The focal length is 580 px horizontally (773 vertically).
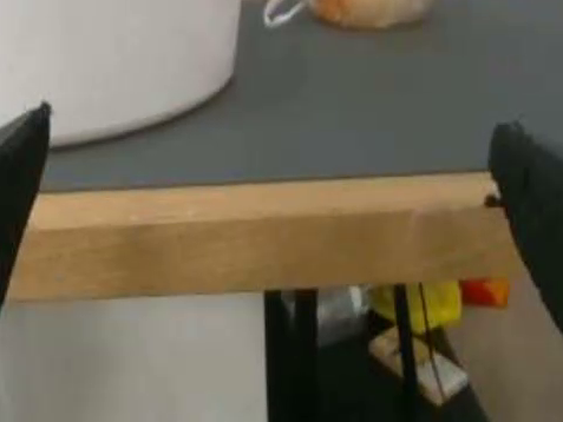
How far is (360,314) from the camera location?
1.44m

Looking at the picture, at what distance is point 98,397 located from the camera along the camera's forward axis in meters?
1.03

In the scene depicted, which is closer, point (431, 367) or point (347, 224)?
point (347, 224)

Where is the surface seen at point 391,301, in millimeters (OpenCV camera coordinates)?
(268, 165, 1482)

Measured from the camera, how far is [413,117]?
0.27 metres

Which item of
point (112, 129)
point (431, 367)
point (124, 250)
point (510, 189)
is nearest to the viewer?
point (510, 189)

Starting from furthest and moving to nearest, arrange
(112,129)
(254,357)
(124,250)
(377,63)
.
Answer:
(254,357)
(377,63)
(112,129)
(124,250)

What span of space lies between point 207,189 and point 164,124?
0.07 metres

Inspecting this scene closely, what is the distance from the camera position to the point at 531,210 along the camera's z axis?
11.8 centimetres

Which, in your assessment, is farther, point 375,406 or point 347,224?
point 375,406

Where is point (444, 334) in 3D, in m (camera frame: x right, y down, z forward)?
(0.393, 0.223, 1.473)

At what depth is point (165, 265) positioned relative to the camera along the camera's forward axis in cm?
20.9

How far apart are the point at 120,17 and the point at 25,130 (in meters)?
0.13

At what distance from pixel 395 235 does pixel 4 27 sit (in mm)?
163

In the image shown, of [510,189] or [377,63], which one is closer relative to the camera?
[510,189]

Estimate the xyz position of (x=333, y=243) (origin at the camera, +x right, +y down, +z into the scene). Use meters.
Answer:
(0.018, 0.008, 0.211)

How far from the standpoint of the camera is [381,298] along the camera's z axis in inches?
58.32

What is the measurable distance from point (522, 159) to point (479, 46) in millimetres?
281

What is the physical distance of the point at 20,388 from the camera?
100.5 cm

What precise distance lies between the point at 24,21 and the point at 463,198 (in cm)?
17.5

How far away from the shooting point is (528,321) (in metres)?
1.61

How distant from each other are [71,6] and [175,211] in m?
0.08

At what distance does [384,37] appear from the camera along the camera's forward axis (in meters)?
0.41
